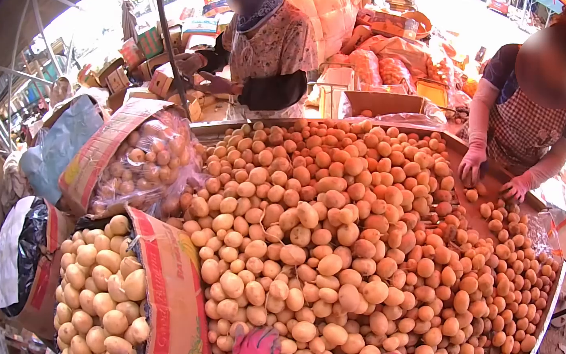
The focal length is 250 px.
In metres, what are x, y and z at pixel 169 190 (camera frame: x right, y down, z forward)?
(-0.325, 0.031, 0.655)

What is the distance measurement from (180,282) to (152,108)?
1.699 ft

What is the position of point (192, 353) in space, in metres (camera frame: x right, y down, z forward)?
(-0.176, 0.301, 0.337)

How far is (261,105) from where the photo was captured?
808mm

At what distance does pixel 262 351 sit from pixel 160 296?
0.724 ft

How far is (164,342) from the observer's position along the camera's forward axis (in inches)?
10.67

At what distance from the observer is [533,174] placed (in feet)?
1.785

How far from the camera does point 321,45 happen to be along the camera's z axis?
6.304ft

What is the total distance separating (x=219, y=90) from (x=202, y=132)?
0.850 feet

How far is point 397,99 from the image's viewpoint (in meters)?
1.018

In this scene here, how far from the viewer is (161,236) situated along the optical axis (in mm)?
415

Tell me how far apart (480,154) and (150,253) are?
38.21 inches

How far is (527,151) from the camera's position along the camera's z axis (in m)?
0.587

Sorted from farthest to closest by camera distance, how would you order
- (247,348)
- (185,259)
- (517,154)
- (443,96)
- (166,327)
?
(443,96), (517,154), (185,259), (247,348), (166,327)

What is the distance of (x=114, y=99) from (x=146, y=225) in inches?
111.80

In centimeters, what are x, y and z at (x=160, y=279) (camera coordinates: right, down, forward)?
(-20.3, 15.5, 33.9)

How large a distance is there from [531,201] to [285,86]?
0.977 meters

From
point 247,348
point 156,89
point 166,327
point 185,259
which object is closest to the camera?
point 166,327

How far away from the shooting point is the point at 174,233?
0.484 m

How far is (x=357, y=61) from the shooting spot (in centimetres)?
188.4

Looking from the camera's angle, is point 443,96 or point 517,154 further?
point 443,96

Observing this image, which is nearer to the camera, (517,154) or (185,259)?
(185,259)

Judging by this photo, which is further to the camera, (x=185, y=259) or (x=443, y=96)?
(x=443, y=96)
